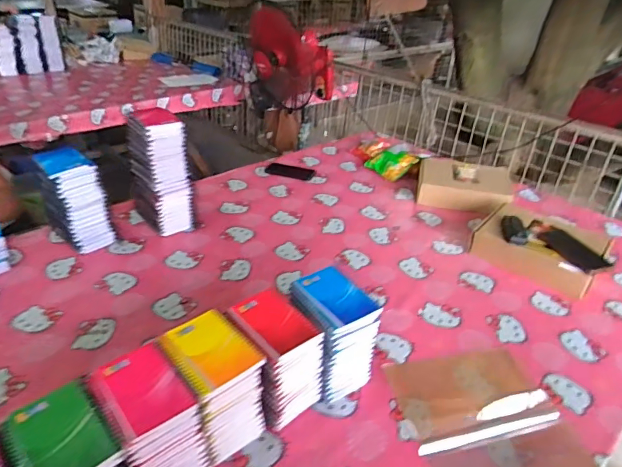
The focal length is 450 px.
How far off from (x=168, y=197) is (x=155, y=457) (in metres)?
0.703

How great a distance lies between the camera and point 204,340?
2.093ft

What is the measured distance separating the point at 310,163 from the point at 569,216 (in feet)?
2.882

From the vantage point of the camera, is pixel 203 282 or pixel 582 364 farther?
pixel 203 282

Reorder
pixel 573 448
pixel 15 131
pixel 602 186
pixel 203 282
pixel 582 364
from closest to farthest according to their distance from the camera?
1. pixel 573 448
2. pixel 582 364
3. pixel 203 282
4. pixel 602 186
5. pixel 15 131

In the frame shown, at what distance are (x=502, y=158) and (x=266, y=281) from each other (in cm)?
106.4

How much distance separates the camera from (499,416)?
718 mm

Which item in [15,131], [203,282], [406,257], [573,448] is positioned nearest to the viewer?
[573,448]

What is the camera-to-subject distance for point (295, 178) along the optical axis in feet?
4.936

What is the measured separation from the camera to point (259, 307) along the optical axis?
2.317 feet

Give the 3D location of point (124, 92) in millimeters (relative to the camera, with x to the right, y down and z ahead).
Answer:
(-1010, -765, 2425)

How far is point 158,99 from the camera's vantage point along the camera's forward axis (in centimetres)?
230.9

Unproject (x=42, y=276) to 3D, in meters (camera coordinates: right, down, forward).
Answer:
(-0.609, 0.097, 1.013)

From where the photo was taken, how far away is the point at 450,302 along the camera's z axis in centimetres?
99.6

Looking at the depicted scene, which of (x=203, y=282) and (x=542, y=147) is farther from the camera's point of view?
(x=542, y=147)

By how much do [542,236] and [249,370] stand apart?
0.856m

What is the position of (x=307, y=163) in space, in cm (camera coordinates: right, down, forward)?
(-1.3, -25.4, 162.2)

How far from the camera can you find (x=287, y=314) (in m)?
0.695

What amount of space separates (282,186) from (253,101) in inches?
50.07

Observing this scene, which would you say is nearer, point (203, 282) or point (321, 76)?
point (203, 282)

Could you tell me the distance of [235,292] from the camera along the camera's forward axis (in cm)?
97.9

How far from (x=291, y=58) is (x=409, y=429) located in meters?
1.679

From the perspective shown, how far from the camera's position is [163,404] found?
0.548 metres
